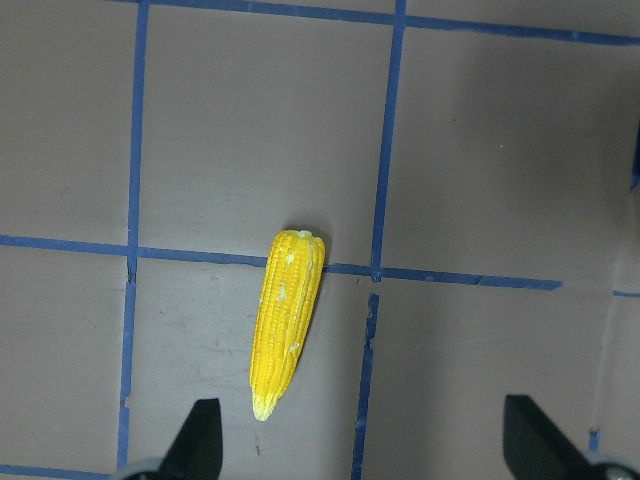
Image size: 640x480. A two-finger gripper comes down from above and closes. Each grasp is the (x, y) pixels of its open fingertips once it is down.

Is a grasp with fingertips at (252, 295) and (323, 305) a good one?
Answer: Yes

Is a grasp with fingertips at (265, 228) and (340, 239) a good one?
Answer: No

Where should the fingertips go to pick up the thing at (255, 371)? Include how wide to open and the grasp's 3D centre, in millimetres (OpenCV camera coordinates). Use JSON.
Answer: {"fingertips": [[247, 315], [318, 331]], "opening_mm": 70, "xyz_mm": [-38, 78, 446]}

